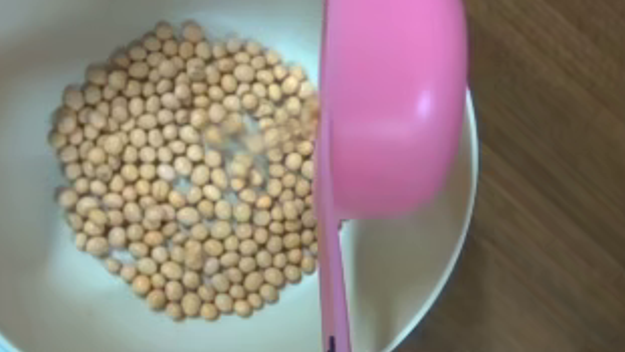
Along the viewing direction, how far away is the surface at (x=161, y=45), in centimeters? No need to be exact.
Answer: The camera is 25 centimeters from the surface at (x=161, y=45).
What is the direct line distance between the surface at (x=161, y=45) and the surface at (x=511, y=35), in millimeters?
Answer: Estimated: 190 millimeters.
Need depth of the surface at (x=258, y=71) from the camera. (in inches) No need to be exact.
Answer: It's roughly 10 inches from the lens.
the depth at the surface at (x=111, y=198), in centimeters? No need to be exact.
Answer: It's 24 centimeters away.
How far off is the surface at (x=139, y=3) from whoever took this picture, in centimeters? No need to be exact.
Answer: It's roughly 25 centimeters from the lens.
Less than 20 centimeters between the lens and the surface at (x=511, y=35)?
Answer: no
